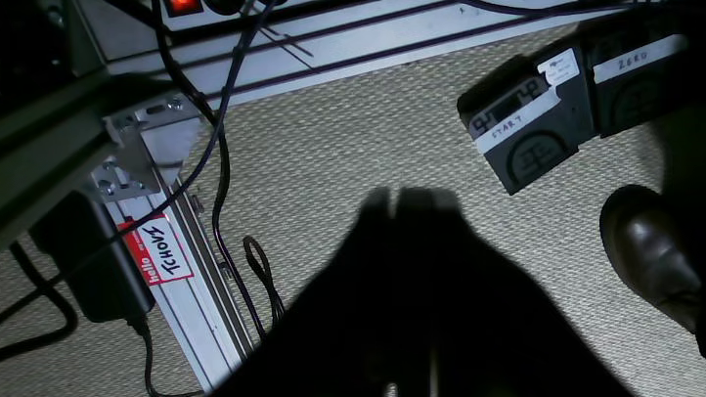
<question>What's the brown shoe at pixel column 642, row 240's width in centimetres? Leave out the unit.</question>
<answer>8.1</answer>
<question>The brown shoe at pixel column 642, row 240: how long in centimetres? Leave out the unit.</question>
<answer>19.7</answer>
